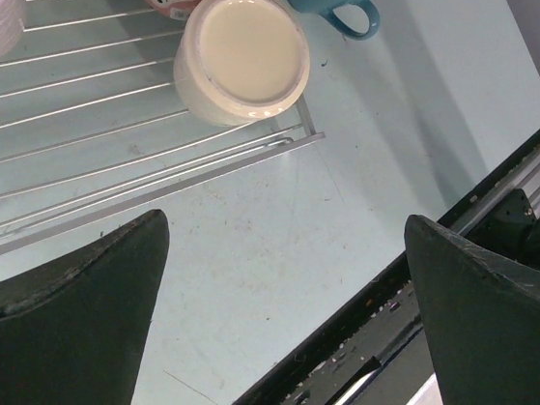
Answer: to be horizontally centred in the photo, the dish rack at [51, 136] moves right.
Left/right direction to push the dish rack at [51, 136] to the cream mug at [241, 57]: right.
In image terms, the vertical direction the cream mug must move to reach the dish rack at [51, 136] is down.
